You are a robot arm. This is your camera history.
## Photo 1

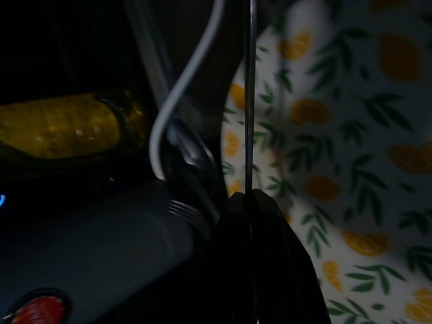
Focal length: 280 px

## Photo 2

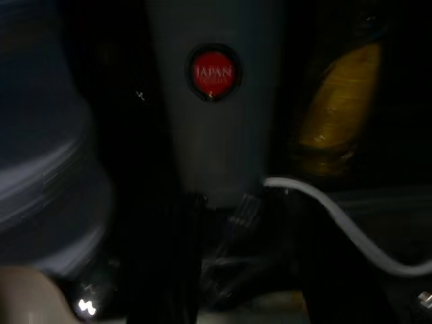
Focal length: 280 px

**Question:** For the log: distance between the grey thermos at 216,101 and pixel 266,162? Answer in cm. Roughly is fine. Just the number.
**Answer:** 11

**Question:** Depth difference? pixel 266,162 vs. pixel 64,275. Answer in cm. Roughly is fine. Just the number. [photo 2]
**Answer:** 8

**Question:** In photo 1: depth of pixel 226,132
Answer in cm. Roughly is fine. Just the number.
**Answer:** 19

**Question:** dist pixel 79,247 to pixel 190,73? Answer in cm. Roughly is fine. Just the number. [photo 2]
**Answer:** 18

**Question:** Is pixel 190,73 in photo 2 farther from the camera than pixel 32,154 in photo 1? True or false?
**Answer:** false

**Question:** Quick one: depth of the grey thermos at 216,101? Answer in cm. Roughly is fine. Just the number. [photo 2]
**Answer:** 23

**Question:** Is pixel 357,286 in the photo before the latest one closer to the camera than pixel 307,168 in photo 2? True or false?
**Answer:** true

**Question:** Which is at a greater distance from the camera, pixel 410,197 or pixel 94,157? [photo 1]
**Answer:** pixel 94,157

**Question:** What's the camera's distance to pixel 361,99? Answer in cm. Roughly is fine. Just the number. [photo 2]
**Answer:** 32

